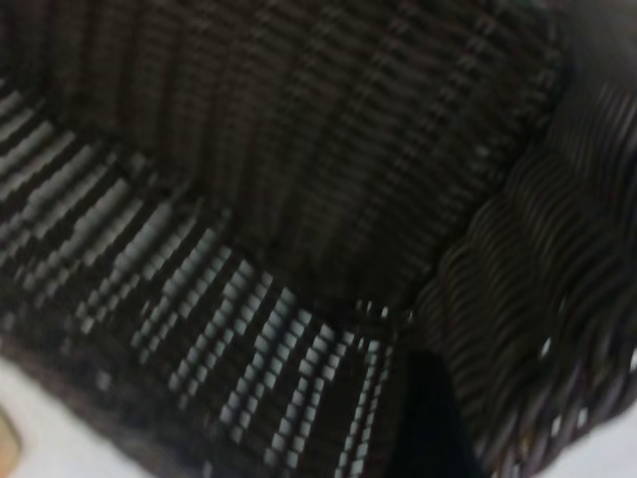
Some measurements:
Operator: I need to know which is nearer the camera, the point at <409, 150> or the point at <277, 205>.
Robot: The point at <409, 150>, I think.
Operator: distance the point at <409, 150> and the point at <357, 148>
No need to be exact.
Robot: About 2 centimeters, straight-line.
Operator: hey which is further back, the point at <291, 57> or the point at <586, 55>
Robot: It would be the point at <291, 57>.
Operator: Is the point at <326, 22> at less than 30 centimeters from the camera?
Robot: yes
